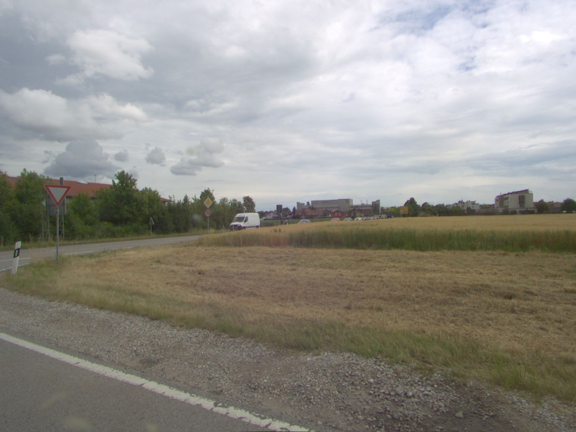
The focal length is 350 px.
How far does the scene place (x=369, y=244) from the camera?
59.6ft

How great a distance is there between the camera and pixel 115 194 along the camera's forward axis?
4415 cm

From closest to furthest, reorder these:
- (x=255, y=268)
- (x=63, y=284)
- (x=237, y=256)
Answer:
(x=63, y=284), (x=255, y=268), (x=237, y=256)

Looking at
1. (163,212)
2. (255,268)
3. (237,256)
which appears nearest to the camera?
(255,268)

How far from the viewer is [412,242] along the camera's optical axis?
1730cm

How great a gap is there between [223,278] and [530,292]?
731 centimetres

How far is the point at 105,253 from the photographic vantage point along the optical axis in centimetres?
1560

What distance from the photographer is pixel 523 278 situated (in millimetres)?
9348

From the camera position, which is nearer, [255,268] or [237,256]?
[255,268]

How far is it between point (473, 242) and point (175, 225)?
42724mm

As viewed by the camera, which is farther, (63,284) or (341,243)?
(341,243)

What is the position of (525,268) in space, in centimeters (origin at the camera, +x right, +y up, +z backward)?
(724, -154, -1095)

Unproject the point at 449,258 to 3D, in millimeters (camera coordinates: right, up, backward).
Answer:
(5938, -1512, -13155)

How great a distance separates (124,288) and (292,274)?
4.45 meters

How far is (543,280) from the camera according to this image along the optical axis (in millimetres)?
9009

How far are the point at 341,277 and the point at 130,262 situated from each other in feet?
25.9

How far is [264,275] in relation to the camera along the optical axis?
32.7 feet

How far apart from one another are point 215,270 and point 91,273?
12.1 feet

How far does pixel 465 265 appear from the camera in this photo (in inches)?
461

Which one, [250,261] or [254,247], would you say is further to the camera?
[254,247]

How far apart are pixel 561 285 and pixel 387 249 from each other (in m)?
8.69

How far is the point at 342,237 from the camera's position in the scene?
61.5 ft

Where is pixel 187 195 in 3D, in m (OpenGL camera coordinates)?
(-16.75, 3.24, -58.28)
